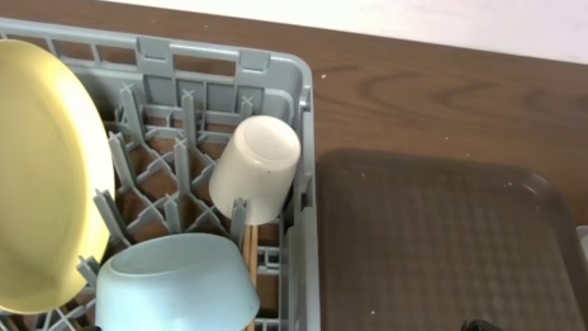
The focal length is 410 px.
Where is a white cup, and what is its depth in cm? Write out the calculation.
Position in the image: (254, 175)
Opposite edges: (222, 155), (290, 183)
Size in pixels = √((290 - 222)² + (183 - 155)²) = 74 px
Physical size ≈ 6.2 cm
Distance = focal length · physical size / size in pixels = 410 · 6.2 / 74 = 34.4 cm
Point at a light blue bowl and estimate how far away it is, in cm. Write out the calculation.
Position in the image: (178, 296)
Opposite edges: (97, 321), (247, 271)
Size in pixels = √((247 - 97)² + (321 - 271)²) = 158 px
Physical size ≈ 10.3 cm
Distance = focal length · physical size / size in pixels = 410 · 10.3 / 158 = 26.7 cm
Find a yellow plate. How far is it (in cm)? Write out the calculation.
Position in the image: (8, 156)
Opposite edges: (8, 41), (8, 310)
Size in pixels = 310 - 41 = 269 px
Physical size ≈ 17.0 cm
Distance = focal length · physical size / size in pixels = 410 · 17.0 / 269 = 25.9 cm
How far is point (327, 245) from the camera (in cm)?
41.6
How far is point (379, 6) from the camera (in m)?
0.54
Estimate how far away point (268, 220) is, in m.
0.38
